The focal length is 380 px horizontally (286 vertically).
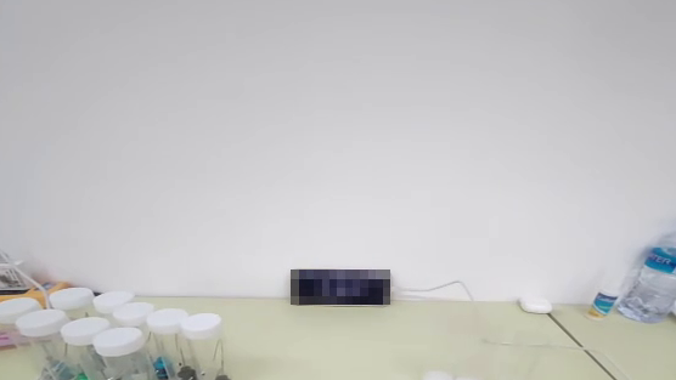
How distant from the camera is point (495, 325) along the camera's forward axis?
519mm

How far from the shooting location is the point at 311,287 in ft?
1.995

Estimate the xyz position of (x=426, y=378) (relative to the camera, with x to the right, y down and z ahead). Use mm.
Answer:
(101, 285, 378)

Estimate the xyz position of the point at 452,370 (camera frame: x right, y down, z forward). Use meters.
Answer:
(0.135, 0.280, 0.391)

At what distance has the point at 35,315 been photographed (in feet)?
1.136

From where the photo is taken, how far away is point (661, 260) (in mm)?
533

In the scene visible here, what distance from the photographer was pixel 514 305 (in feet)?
1.918

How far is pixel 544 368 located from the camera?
39.5cm

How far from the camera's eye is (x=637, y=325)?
1.723 ft

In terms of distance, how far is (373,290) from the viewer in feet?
1.946

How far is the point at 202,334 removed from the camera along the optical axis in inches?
12.57
